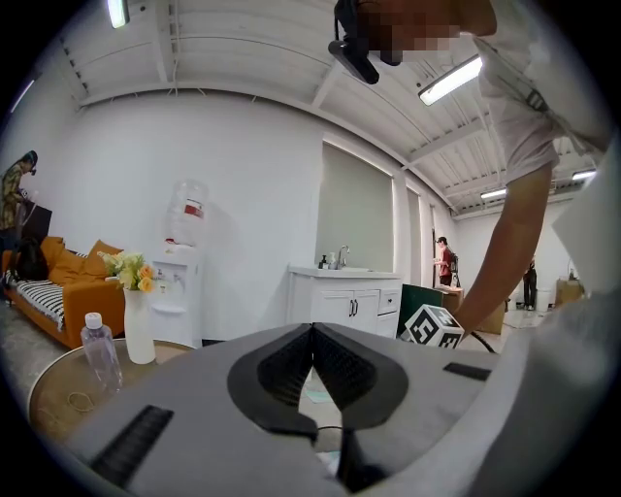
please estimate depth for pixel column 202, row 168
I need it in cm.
It's roughly 106.9 cm from the lens.
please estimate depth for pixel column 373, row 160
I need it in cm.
It's roughly 209.8 cm from the lens.
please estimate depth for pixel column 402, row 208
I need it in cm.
It's roughly 224.5 cm from the lens.
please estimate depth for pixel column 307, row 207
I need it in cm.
It's roughly 146.0 cm from the lens.
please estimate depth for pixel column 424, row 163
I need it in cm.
It's roughly 219.6 cm from the lens.
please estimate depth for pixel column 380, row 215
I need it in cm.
It's roughly 210.2 cm from the lens.
